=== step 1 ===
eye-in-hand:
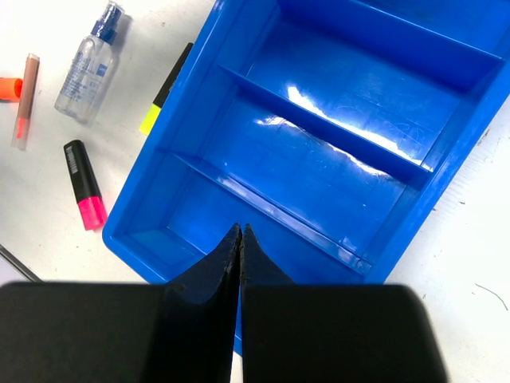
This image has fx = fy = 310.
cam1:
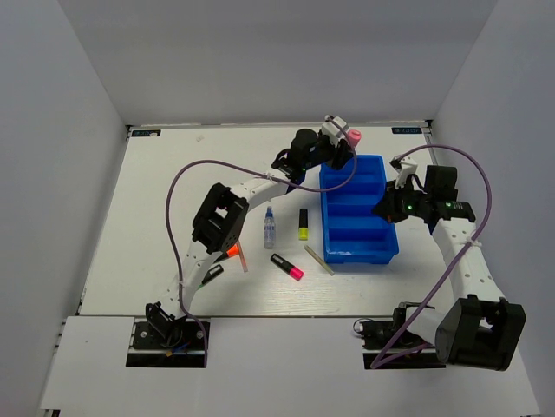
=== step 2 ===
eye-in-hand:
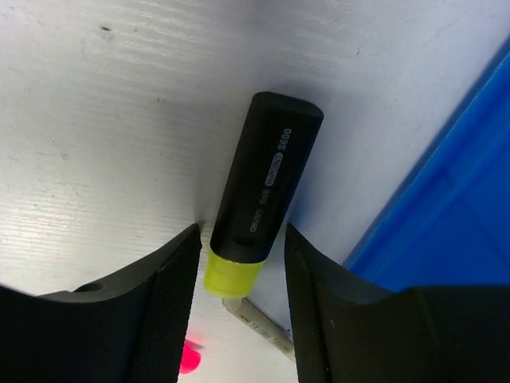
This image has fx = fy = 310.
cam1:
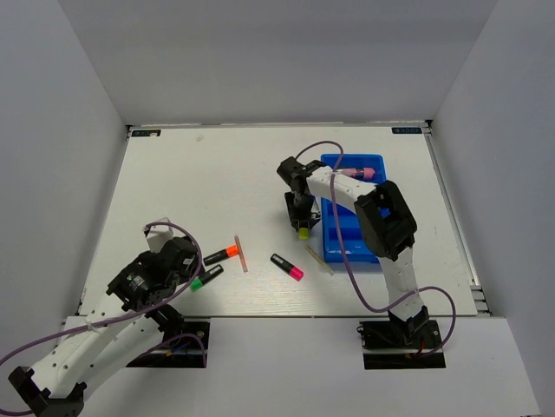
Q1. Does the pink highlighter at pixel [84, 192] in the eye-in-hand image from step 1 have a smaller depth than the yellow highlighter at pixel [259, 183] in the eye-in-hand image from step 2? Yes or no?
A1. No

